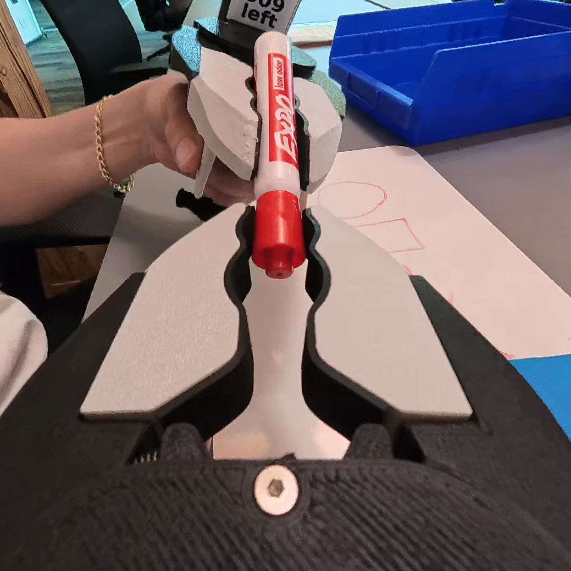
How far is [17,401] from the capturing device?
0.222 feet

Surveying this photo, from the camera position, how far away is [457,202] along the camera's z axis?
12.67 inches

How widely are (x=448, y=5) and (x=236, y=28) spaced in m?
0.461

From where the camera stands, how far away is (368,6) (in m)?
1.001

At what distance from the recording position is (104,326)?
81 millimetres

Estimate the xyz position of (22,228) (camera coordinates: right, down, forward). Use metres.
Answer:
(-0.296, -0.068, 0.403)

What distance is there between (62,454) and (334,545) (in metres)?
0.042

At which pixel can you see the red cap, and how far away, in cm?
[277,235], 11.6 cm

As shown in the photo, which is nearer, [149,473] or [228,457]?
[149,473]

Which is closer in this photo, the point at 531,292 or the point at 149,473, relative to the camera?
the point at 149,473

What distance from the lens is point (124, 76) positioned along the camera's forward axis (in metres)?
1.038

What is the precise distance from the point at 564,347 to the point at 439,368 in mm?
196

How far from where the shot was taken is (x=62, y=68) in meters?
3.234

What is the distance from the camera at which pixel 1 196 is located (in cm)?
31.9

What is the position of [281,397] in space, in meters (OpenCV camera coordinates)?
(-0.002, 0.056, 0.207)

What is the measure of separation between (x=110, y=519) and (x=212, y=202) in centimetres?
21.9

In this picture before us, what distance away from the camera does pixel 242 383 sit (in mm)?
79
